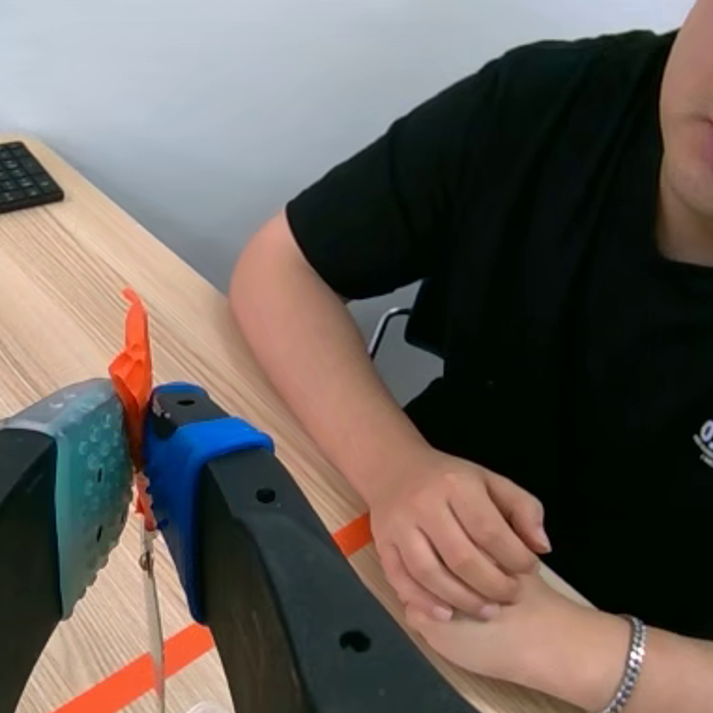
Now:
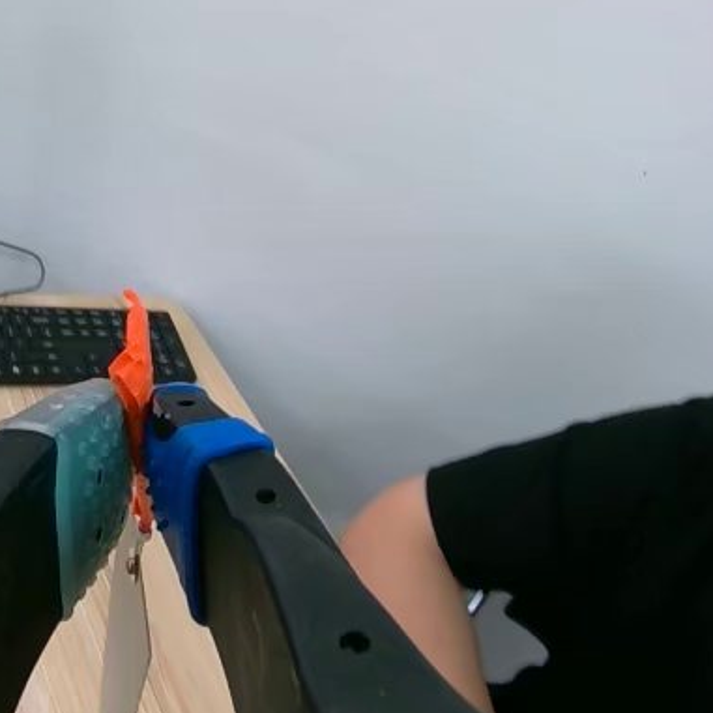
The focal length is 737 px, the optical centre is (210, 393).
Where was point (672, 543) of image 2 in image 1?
[498, 192]
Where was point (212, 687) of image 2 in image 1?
hidden
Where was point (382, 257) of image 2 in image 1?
[208, 29]
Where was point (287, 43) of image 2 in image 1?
out of view
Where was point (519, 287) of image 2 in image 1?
[342, 24]
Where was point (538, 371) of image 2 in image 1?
[381, 106]
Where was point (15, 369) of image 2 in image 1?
out of view
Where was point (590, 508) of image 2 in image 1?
[425, 184]
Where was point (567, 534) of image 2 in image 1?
[413, 215]
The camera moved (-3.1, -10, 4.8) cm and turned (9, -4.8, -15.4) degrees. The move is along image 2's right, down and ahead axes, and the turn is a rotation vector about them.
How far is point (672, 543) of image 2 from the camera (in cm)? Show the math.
Match in image 1: (498, 192)
Lens distortion: too large to triangulate
Estimated depth ~ 49.4 cm
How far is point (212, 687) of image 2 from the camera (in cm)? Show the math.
Match in image 1: hidden, so can't triangulate
Estimated depth ~ 51.3 cm
